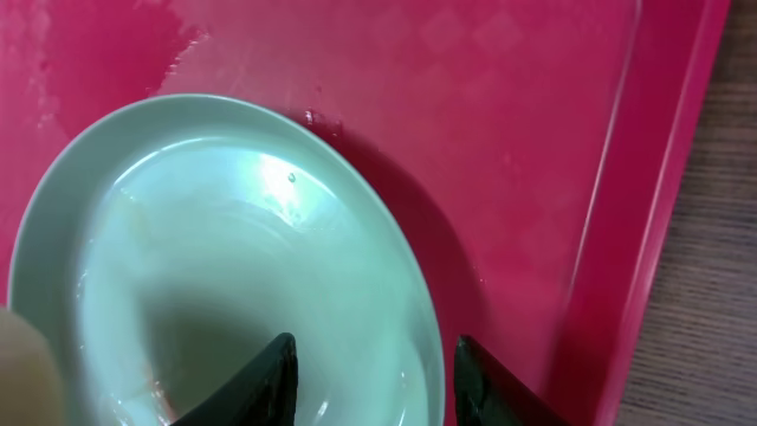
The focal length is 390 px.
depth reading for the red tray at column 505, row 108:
0.121 metres
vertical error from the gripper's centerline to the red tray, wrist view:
up: 0.051 metres
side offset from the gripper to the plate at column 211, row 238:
left: 0.065 metres
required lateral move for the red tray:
right
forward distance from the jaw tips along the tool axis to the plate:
0.061 metres
